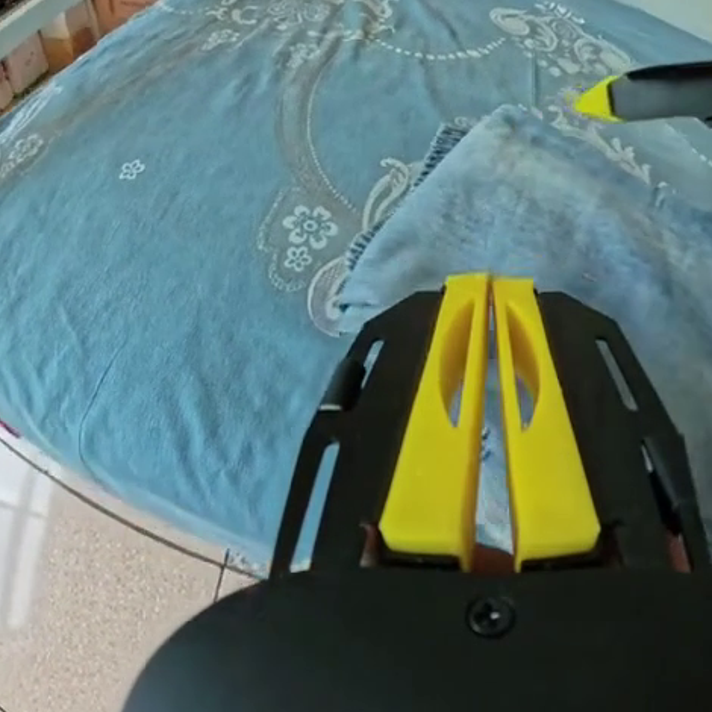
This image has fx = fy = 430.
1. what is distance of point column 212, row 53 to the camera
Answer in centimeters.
43.6 centimeters.
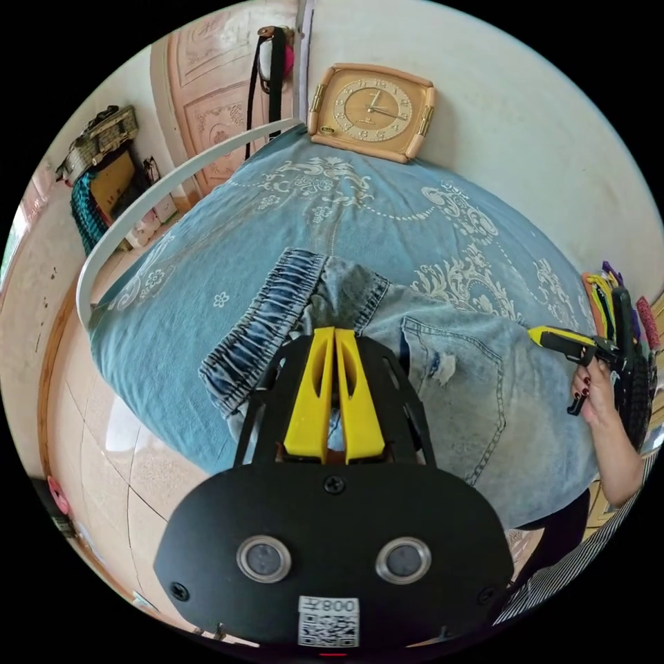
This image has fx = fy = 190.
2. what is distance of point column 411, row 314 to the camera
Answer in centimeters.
21.4 centimeters.
